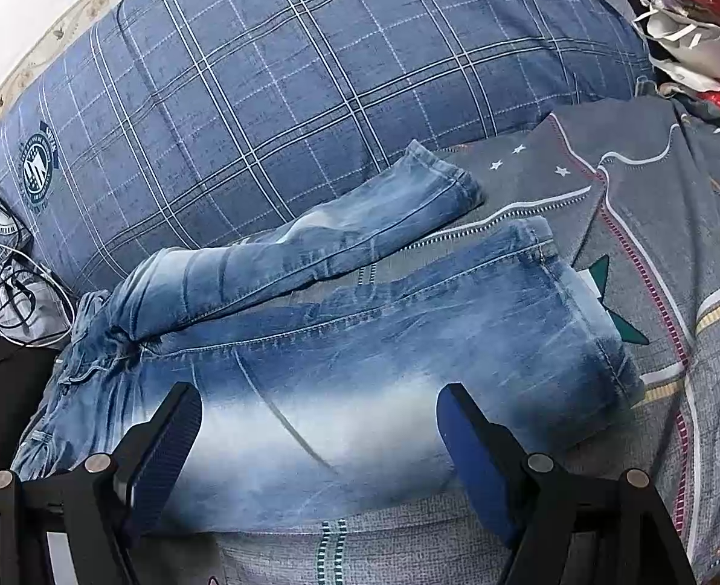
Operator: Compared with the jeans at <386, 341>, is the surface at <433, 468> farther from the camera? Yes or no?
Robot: No
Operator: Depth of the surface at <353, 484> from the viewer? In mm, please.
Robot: 197 mm
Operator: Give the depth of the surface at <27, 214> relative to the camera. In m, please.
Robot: 0.51 m
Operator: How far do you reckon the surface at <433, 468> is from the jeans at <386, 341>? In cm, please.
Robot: 10 cm
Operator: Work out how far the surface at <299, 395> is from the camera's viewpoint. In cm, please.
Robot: 26 cm
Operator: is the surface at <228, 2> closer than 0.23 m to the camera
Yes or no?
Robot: No
